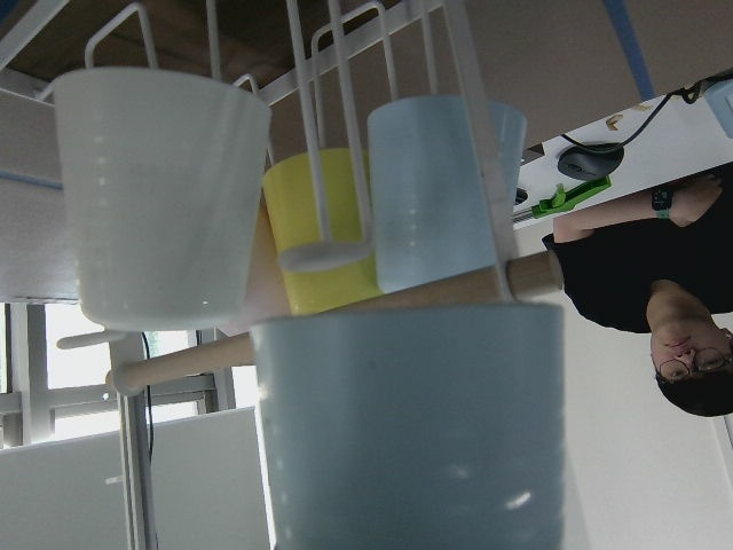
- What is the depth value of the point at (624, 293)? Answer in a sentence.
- The point at (624, 293) lies at roughly 1289mm from the camera.
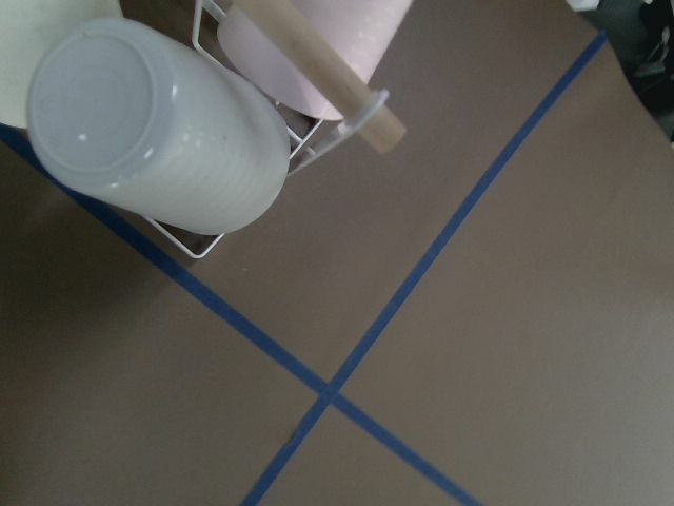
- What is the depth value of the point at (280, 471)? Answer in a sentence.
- The point at (280, 471) lies at roughly 330mm from the camera.
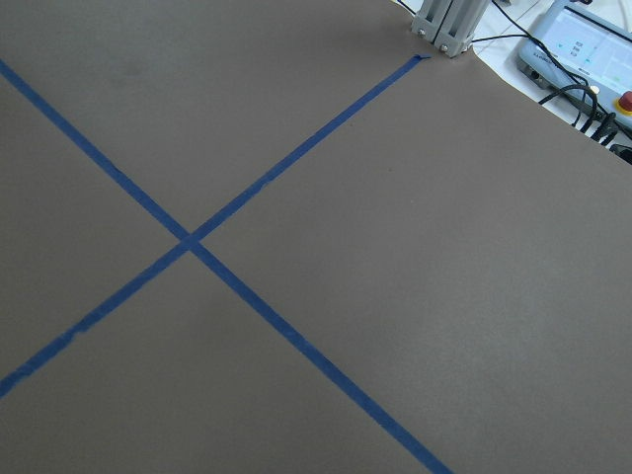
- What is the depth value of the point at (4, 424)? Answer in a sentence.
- The point at (4, 424) lies at roughly 281mm from the camera.
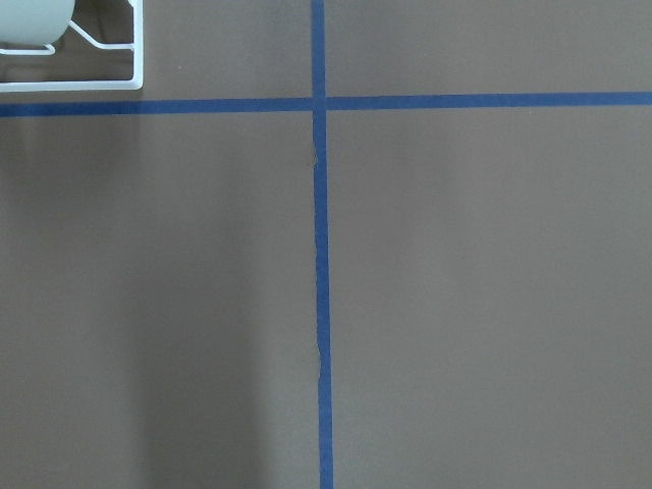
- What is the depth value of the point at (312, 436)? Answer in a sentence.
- The point at (312, 436) lies at roughly 347mm from the camera.
